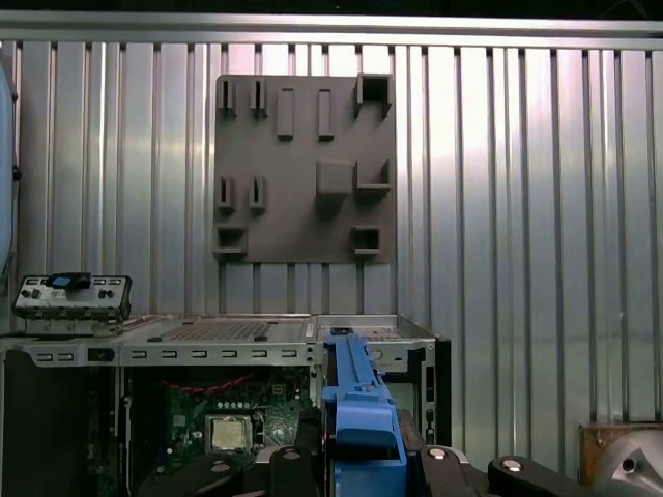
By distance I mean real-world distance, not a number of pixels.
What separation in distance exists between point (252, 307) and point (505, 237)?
309mm

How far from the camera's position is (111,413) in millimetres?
439

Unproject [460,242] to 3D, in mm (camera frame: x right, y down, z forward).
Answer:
(153, -13, 486)

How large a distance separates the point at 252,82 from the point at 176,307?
10.64 inches

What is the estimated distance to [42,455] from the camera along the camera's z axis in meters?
0.359

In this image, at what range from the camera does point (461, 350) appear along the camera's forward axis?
1.575ft

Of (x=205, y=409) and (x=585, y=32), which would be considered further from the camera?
(x=585, y=32)

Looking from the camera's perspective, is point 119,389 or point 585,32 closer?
point 119,389

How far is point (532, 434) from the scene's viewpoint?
0.482m

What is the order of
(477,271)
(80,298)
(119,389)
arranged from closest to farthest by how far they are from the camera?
(80,298) → (119,389) → (477,271)

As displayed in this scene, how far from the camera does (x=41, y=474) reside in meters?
0.358

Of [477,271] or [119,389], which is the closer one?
[119,389]

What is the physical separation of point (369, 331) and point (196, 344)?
0.628ft

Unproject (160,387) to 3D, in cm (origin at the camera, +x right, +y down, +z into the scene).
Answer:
(-18.3, 14.3, 43.3)

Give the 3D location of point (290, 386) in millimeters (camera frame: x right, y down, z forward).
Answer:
(-46, 147, 452)

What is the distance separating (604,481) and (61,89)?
764 mm

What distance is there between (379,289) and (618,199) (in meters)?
0.314

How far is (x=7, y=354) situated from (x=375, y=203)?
36.4 centimetres

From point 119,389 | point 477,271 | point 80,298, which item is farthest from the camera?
point 477,271

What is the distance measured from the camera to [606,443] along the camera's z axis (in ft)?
1.538

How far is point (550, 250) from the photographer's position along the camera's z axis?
48.8cm

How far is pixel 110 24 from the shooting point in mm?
476

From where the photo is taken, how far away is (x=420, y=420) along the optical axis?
0.309 metres
